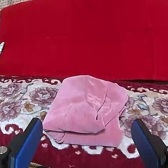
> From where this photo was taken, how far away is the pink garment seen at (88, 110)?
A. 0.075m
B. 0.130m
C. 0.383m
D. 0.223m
C
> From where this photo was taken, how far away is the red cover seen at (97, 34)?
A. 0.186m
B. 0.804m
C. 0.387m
B
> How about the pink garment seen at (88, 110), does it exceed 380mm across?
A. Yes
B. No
B
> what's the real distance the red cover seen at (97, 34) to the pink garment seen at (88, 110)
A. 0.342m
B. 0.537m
B
